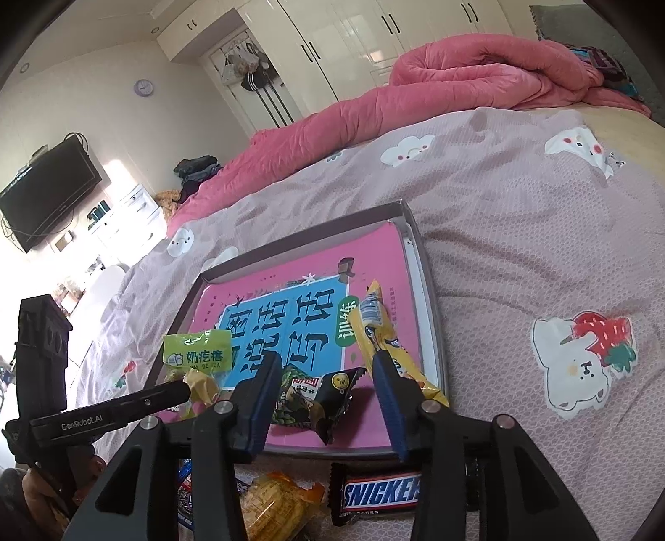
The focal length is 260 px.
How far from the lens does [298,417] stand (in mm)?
147

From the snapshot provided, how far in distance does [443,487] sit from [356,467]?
0.100 m

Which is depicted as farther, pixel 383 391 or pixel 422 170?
pixel 422 170

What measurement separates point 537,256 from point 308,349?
20.3cm

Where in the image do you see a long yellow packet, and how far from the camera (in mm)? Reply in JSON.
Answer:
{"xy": [383, 333], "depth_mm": 164}

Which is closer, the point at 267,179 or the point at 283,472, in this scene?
the point at 283,472

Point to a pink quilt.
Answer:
(458, 80)

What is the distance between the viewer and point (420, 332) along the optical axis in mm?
171

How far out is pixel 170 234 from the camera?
27.27 inches

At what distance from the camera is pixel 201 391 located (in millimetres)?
188

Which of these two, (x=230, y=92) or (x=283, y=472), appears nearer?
(x=283, y=472)

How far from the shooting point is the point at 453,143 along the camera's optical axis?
1.074ft

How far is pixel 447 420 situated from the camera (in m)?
0.064

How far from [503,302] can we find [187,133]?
9.628ft

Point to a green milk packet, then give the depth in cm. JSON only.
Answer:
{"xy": [198, 354], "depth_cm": 21.4}

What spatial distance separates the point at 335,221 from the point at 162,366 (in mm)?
270

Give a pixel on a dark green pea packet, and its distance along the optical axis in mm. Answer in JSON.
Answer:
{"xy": [320, 396], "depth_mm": 136}

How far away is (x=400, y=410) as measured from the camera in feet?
0.237

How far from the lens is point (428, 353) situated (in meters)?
0.157

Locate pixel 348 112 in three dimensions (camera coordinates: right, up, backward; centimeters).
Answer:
(4.3, 42.2, -59.5)

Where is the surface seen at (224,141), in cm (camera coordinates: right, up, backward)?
(-128.0, 157.5, -262.9)

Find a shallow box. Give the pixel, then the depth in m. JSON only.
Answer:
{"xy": [429, 291], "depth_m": 0.166}
